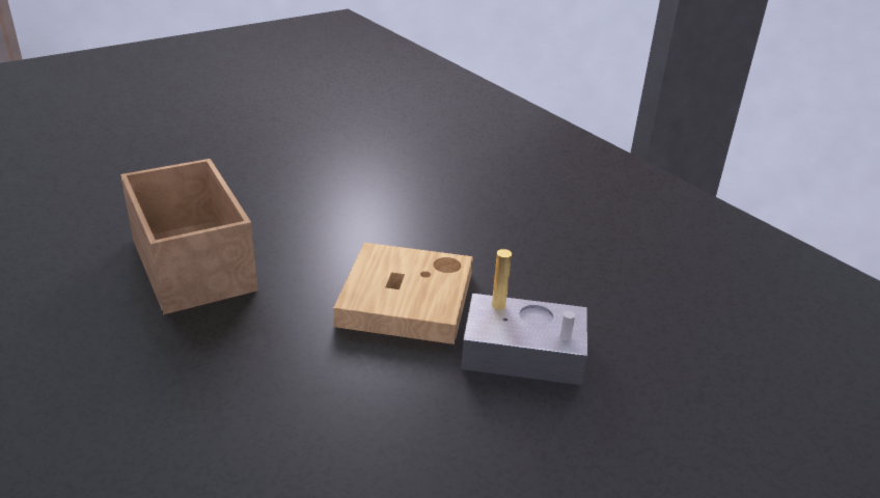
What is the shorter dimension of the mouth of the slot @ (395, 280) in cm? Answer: ~1.4 cm.
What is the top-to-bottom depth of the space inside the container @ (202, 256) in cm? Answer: ~7.3 cm.
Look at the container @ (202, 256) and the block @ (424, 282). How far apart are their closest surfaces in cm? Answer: ~8.7 cm.
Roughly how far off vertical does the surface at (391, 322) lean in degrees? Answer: ~1°.
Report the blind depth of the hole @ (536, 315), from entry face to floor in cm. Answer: ~0.4 cm.
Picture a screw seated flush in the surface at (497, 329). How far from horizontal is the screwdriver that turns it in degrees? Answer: ~90°.
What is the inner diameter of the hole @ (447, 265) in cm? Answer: ~2.8 cm.
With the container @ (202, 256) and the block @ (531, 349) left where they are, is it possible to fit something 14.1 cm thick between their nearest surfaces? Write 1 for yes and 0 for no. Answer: 1
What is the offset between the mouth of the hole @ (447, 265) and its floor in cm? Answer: ~1.4 cm.
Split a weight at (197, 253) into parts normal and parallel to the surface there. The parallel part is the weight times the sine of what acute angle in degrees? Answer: ~90°.
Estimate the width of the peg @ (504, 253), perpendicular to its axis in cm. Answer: ~1.3 cm.
